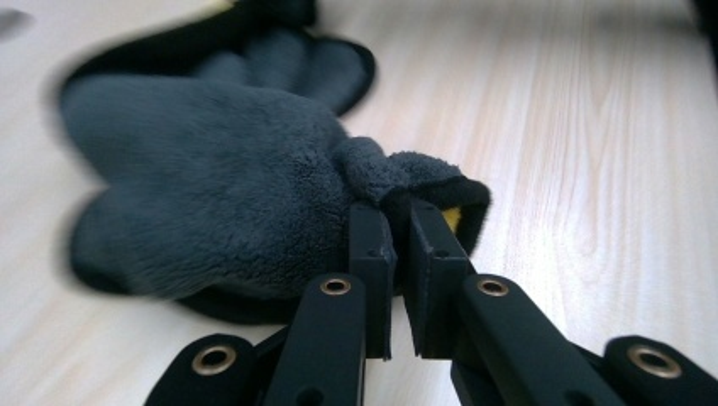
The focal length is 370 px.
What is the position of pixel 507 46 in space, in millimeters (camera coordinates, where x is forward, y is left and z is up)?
(277, -114, 119)

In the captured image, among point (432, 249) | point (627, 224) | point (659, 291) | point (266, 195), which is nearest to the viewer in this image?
point (432, 249)

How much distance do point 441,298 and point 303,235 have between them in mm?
51

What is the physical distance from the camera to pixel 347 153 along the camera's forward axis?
12.7cm

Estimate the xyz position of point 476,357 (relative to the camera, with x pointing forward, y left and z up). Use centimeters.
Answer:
(6.7, -2.2, -2.8)

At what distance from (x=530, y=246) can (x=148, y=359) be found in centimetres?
18.2

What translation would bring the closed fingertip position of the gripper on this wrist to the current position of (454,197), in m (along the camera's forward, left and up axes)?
(0.021, -0.025, 0.009)

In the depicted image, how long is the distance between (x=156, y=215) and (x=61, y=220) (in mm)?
126

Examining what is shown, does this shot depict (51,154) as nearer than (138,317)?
No

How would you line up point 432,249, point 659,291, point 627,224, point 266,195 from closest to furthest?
1. point 432,249
2. point 266,195
3. point 659,291
4. point 627,224

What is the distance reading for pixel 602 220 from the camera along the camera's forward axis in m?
0.186

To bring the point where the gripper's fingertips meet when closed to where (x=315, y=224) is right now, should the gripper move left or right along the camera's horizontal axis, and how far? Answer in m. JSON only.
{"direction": "left", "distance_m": 0.024}

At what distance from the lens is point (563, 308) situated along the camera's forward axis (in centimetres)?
16.2

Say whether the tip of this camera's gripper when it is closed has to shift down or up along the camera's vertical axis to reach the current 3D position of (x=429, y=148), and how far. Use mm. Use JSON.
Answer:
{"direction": "up", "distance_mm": 39}

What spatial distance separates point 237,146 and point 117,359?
110 millimetres

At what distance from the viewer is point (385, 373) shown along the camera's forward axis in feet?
0.489

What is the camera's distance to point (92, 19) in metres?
0.325

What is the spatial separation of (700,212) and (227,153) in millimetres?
231

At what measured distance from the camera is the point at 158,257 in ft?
0.368

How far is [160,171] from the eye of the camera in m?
0.127

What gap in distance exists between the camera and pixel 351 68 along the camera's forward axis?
0.841ft

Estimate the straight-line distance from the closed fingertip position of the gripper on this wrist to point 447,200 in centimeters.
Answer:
3.0

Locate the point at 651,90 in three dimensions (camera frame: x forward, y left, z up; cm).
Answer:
(24.2, -19.6, 7.5)

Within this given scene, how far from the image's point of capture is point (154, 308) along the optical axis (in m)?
0.168

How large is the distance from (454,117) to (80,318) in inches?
8.98

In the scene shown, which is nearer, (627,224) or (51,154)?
(627,224)
